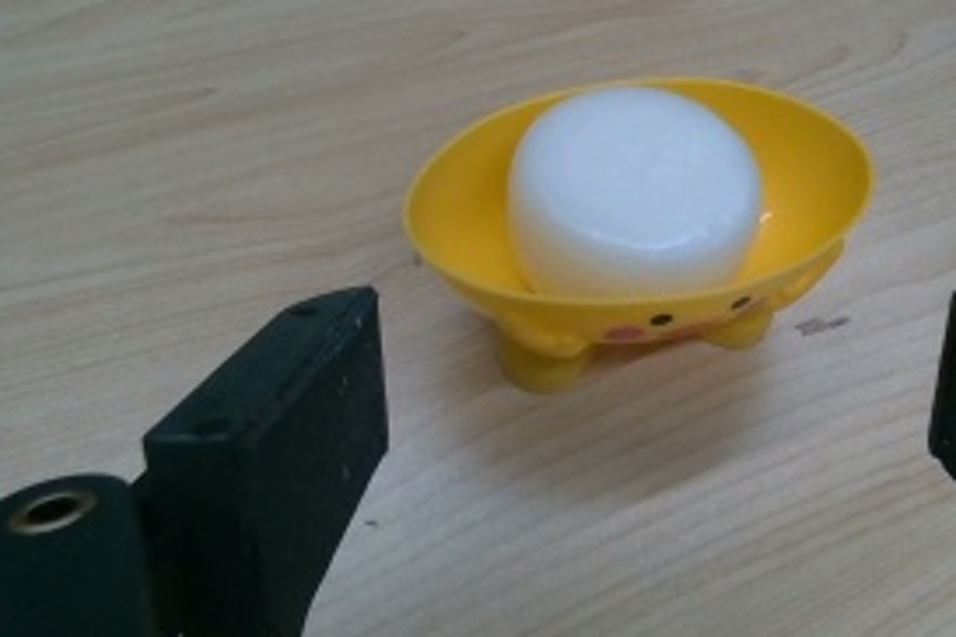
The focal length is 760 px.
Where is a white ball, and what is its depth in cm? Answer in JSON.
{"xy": [632, 180], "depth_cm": 18.6}
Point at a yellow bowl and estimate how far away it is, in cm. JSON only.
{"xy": [810, 152], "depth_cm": 22.1}
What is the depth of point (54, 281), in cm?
22.8
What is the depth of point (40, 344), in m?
0.216
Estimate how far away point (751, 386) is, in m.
0.232
